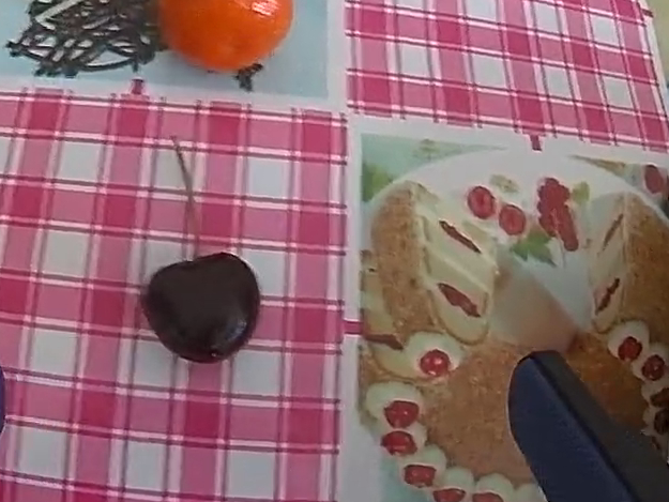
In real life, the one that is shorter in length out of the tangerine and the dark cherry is the dark cherry.
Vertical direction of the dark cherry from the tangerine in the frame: down
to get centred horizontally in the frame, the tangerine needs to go right.
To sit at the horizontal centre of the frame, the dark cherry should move right.
